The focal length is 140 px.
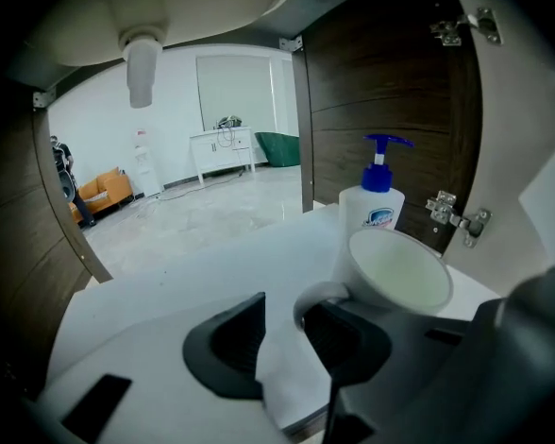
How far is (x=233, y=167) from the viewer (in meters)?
3.151

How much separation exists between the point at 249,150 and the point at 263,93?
4.636ft

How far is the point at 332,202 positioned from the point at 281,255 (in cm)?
26.3

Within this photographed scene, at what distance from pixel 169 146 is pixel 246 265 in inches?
141.85

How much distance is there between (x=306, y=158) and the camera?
454mm

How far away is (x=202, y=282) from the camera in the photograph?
203 millimetres

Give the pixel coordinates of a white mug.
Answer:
[396,269]

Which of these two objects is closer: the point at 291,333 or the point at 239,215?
the point at 291,333

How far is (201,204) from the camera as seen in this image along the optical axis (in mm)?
1379

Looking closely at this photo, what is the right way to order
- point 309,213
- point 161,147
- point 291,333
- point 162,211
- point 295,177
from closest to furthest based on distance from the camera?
point 291,333 < point 309,213 < point 162,211 < point 295,177 < point 161,147

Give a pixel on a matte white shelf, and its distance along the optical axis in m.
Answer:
(160,273), 0.222 m

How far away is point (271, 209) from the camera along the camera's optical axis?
3.475ft

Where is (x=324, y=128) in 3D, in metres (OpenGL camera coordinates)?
(0.126, 0.258, -0.341)

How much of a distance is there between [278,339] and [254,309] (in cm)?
8.6

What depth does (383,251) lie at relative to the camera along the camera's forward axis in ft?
0.319

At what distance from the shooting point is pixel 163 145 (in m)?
2.399

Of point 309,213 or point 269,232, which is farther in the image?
point 309,213

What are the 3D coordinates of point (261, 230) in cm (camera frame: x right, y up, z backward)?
(-3.6, -1.8, -32.5)

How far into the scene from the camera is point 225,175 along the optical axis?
3.013 metres

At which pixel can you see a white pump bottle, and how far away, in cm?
(370, 202), 12.4 cm
